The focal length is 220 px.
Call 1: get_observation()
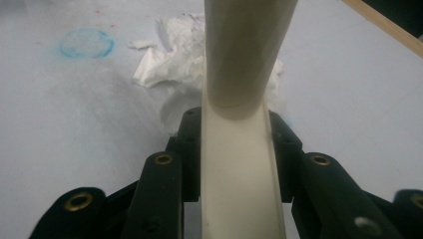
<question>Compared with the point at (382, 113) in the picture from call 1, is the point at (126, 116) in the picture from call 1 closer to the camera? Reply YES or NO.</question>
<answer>YES.</answer>
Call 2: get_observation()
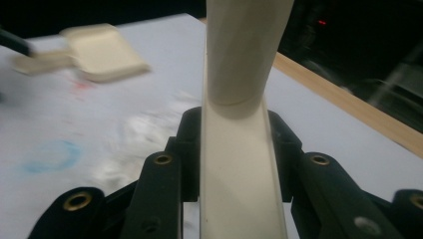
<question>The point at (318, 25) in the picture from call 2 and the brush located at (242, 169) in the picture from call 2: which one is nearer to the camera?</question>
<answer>brush located at (242, 169) in the picture from call 2</answer>
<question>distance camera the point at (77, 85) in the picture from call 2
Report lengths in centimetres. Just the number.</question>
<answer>32.9</answer>
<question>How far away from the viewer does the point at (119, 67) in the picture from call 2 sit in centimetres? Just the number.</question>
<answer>37.3</answer>
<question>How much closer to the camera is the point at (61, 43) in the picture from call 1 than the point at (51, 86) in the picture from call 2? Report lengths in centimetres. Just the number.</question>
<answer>11.3</answer>
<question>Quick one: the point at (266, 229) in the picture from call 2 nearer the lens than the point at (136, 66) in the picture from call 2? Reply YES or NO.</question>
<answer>YES.</answer>
